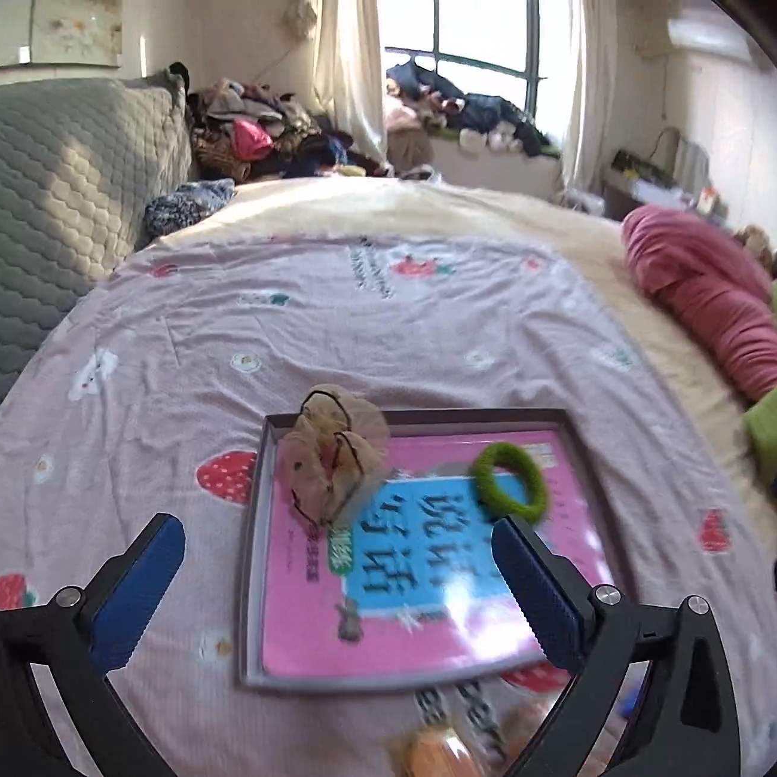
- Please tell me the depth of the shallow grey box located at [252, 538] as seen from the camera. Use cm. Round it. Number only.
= 25
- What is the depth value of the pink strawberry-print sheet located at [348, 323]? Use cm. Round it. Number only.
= 46
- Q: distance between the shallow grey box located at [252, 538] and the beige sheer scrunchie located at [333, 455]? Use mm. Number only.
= 88
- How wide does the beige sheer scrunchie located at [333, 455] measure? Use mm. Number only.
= 85
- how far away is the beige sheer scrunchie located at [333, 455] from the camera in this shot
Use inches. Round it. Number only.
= 11
